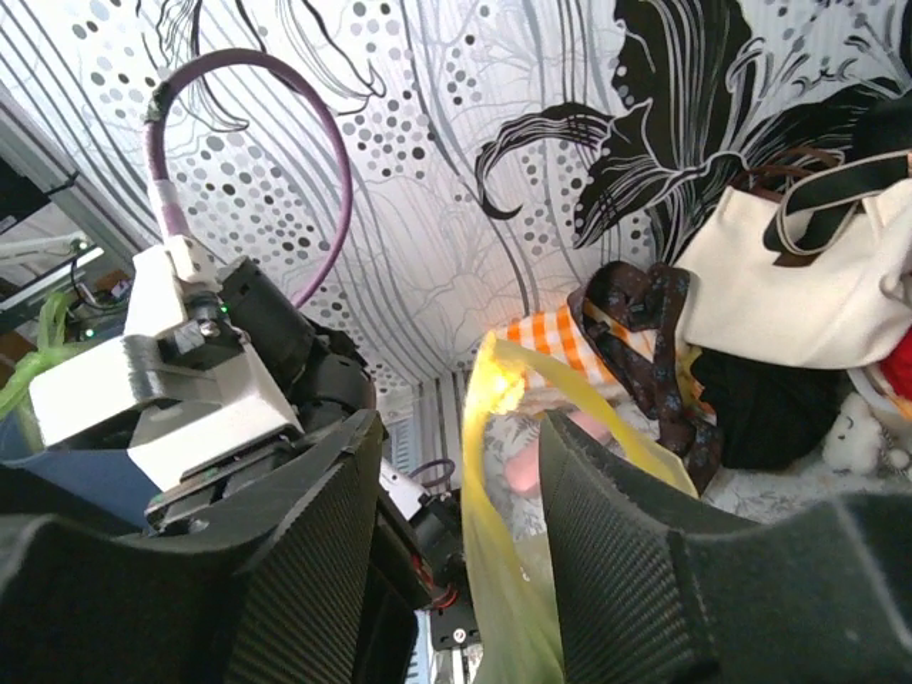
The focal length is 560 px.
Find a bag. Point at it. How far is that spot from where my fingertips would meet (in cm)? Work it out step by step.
Where the fingertips would meet: at (457, 418), depth ≈ 14.9 cm
Bag: at (837, 312), depth ≈ 56.9 cm
Forward = object depth - fingertip depth = 56.9 - 14.9 = 42.0 cm
Right of the fingertips ≈ 39.4 cm
Down from the fingertips ≈ -5.7 cm
Straight-line distance = √(forward² + right² + down²) = √(42.0² + 39.4² + (-5.7)²) = 57.9 cm
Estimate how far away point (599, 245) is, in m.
0.800
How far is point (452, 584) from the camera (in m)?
0.655
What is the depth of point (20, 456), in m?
0.711
